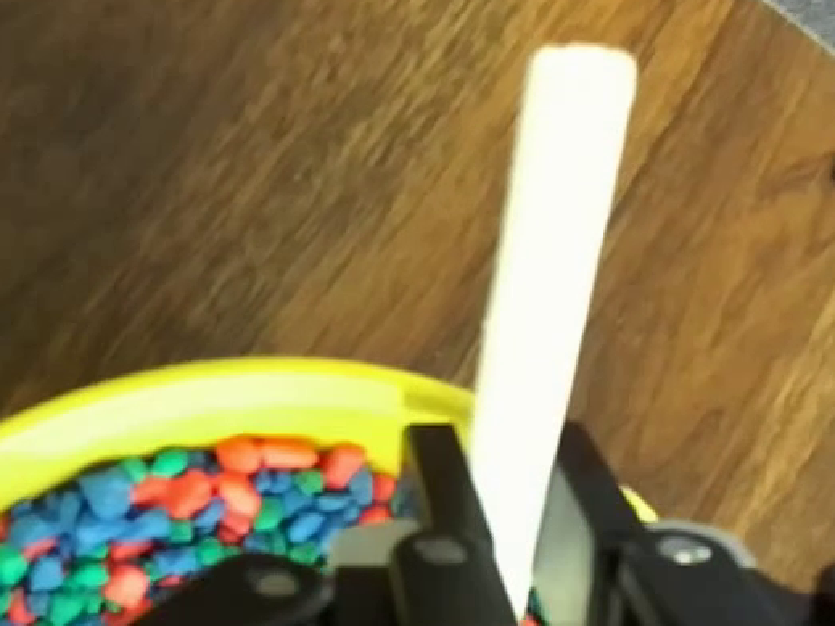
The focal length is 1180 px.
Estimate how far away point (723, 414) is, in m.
0.264
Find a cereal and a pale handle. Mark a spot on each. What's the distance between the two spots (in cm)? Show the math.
Cereal: pixel (140, 520), depth ≈ 18.6 cm
Pale handle: pixel (557, 247), depth ≈ 14.1 cm
Gap across the image ≈ 6.7 cm
Depth gap = 18.6 − 14.1 = 4.5 cm
Total distance = √(gap across the image² + depth gap²) = √(6.7² + 4.5²) = 8.1 cm
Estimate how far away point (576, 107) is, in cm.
13.5
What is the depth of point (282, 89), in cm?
23.5
